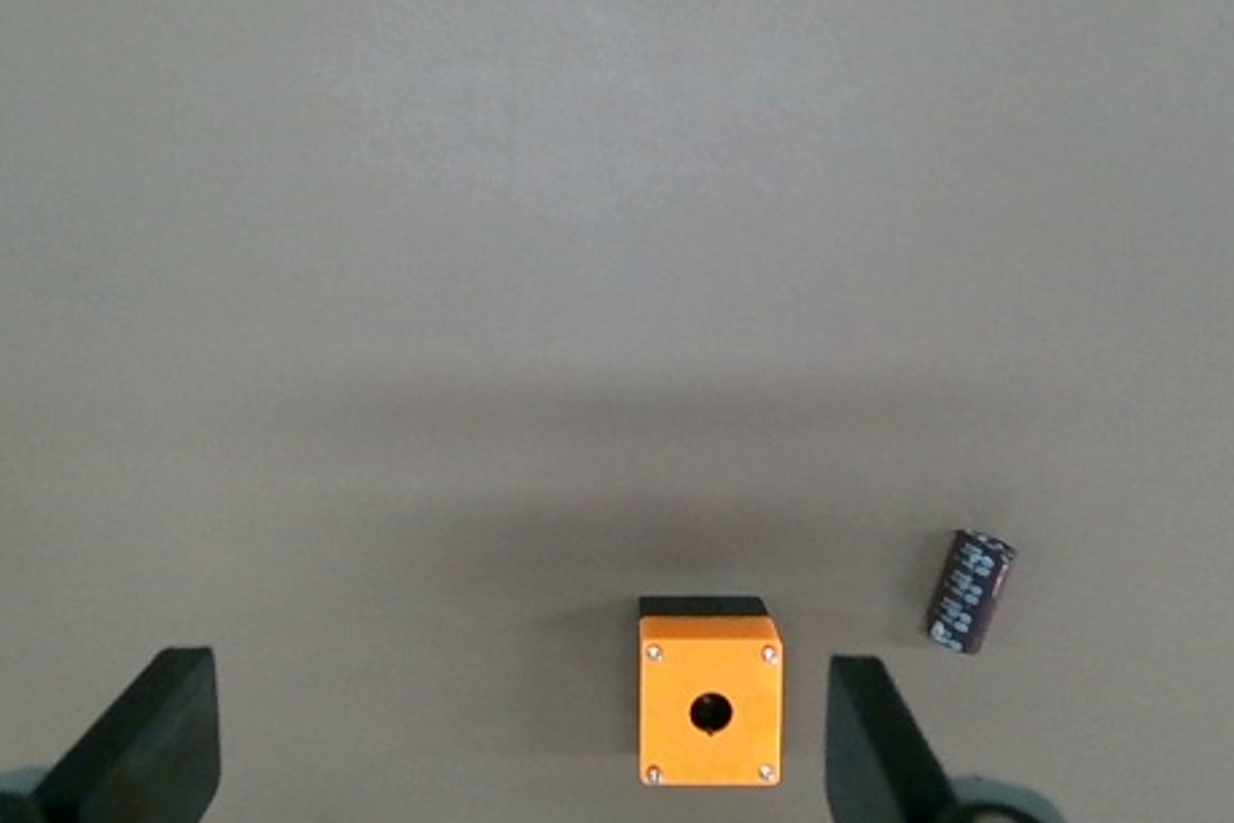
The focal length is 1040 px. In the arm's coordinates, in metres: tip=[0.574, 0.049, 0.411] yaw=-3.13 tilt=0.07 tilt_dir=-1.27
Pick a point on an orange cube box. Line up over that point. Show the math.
Orange cube box: pixel (708, 697)
Where the gripper would land: (589, 372)
Gap right in the image: about 0.060 m
Gap up in the image: about -0.168 m
Image right, in the arm's axes = (cos(yaw), sin(yaw)) = (cos(-3.13), sin(-3.13)) = (-1.000, -0.012)
Image up, in the arm's axes = (-sin(yaw), cos(yaw)) = (0.012, -1.000)
Move = gap right * image right + gap up * image up = 0.060 * (-1.000, -0.012) + (-0.168) * (0.012, -1.000) = (-0.062, 0.167) m
Goal = tip + move = (0.574, 0.049) + (-0.062, 0.167) = (0.512, 0.216) m
Length of the move = sqrt((-0.062)^2 + 0.167^2) = 0.178 m
Already lined up (within 0.02 m)? 0.178 >= 0.02, so no
